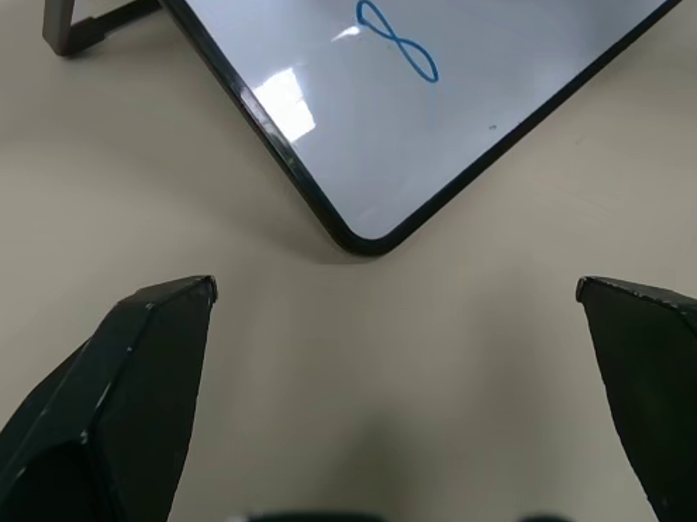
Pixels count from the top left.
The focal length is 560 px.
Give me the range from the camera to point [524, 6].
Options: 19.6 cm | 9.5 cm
19.6 cm
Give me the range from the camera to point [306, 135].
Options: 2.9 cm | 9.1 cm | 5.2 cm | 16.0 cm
16.0 cm
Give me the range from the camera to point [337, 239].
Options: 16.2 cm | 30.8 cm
16.2 cm
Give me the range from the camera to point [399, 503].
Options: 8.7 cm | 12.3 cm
12.3 cm
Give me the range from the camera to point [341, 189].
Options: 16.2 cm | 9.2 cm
16.2 cm
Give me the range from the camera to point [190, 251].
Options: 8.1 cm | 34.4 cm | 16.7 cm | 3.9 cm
16.7 cm
